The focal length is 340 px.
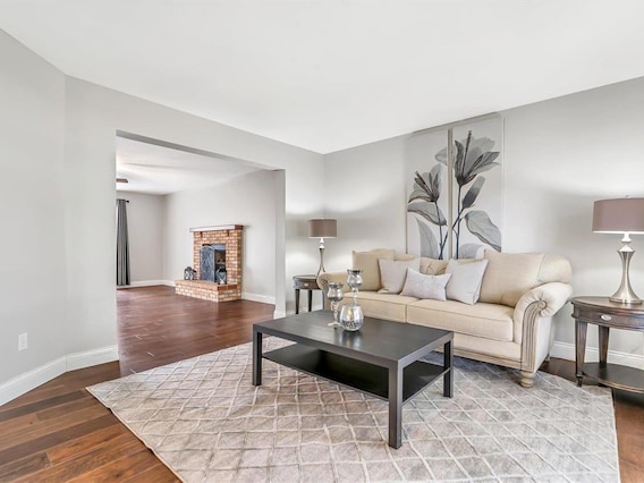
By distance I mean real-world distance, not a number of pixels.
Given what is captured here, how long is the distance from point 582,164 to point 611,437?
2.28 m

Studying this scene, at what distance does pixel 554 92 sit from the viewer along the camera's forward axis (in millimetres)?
3062

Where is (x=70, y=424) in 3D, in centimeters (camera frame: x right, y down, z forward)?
(-149, 109, 202)

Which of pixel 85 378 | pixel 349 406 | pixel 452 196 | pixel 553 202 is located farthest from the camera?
pixel 452 196

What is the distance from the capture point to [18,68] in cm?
242

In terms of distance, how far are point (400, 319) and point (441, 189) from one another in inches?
67.1

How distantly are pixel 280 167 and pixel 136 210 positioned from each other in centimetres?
570

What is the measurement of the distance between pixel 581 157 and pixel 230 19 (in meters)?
3.14

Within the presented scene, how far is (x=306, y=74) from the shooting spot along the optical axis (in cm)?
279

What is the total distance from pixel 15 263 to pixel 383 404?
273 cm

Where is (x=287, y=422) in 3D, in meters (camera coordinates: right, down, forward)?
(-0.20, 1.08, 2.02)

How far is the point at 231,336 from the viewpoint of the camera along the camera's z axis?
3.91 m

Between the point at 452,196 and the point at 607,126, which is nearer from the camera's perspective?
the point at 607,126

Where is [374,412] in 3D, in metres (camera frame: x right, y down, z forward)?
(0.34, 1.08, 2.13)

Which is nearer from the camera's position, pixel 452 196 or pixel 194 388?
pixel 194 388

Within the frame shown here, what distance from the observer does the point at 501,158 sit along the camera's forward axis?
3.49 metres

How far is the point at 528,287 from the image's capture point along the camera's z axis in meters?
2.89

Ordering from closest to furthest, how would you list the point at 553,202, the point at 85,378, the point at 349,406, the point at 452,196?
the point at 349,406 → the point at 85,378 → the point at 553,202 → the point at 452,196

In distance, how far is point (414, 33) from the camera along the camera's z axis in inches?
88.2

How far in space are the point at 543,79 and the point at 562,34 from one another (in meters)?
0.67

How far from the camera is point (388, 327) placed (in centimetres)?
246

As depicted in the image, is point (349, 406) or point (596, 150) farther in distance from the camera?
point (596, 150)

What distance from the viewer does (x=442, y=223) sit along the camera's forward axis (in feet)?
12.9
